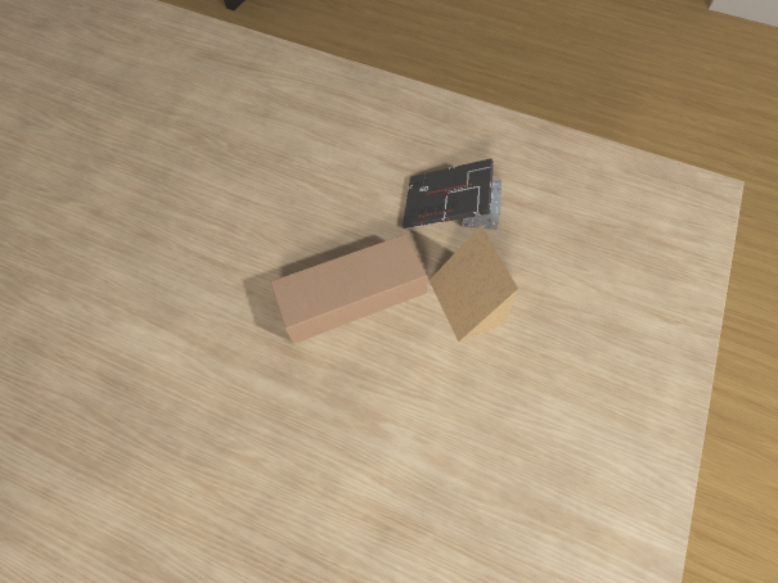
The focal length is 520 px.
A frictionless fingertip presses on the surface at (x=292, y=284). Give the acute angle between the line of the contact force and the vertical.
0°
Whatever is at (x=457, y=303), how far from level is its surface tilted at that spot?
54°
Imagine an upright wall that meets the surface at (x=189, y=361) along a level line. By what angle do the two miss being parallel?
90°
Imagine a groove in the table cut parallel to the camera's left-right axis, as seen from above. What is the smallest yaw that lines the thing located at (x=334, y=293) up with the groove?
22°
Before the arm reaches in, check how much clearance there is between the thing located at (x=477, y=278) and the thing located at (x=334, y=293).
0.3 in
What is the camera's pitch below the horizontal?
62°
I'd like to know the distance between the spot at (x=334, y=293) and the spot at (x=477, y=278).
5.6 in
